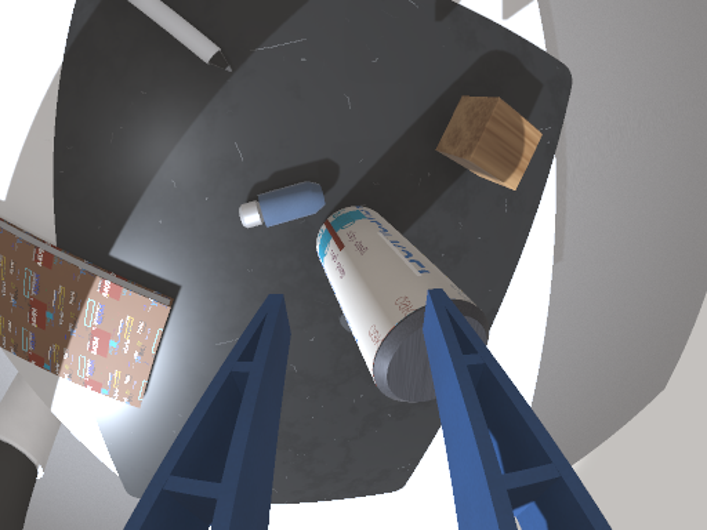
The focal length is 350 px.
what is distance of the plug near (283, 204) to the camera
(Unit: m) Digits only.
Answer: 0.205
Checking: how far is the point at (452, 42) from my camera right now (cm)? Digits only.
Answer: 20.4
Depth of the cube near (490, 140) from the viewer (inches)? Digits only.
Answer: 7.7
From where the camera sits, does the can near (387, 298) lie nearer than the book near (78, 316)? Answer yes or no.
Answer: Yes.
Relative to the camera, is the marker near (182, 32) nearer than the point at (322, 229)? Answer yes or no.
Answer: Yes.
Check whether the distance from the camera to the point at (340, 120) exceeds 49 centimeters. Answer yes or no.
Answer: No.
